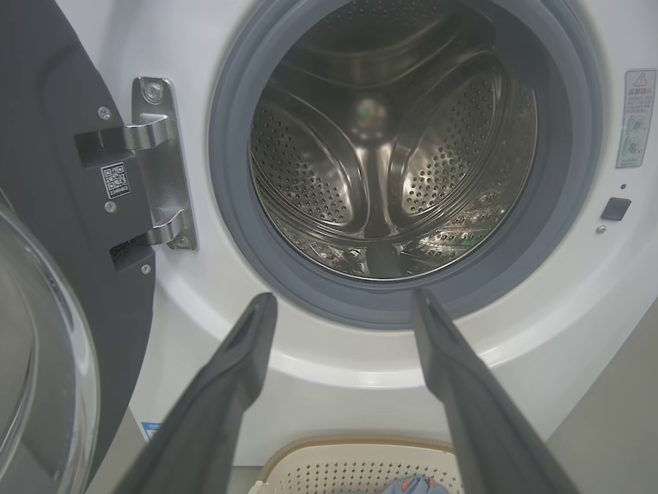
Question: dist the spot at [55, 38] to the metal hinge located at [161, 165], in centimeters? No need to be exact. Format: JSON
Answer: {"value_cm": 10}

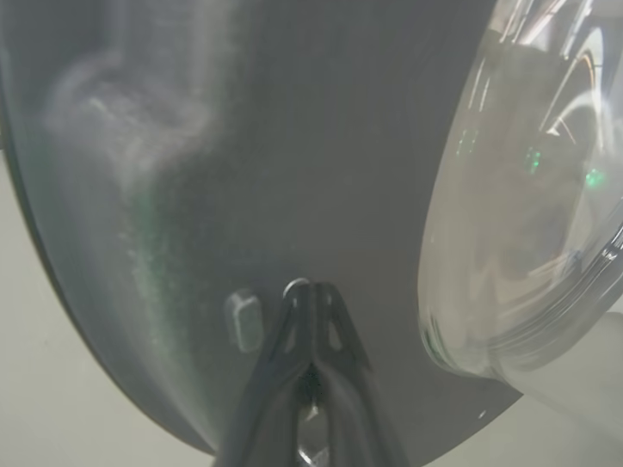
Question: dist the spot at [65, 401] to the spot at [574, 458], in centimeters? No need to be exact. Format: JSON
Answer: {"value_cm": 66}

